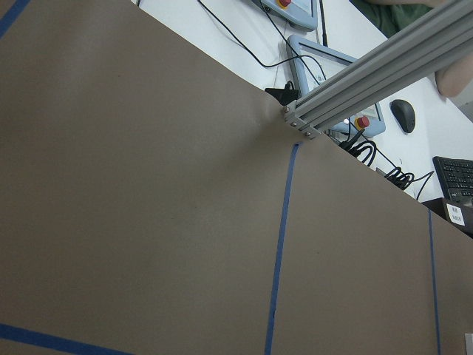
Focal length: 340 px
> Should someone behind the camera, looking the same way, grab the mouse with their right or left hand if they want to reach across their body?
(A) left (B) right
(A) left
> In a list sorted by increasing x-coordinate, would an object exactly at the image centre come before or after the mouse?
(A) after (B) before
(B) before
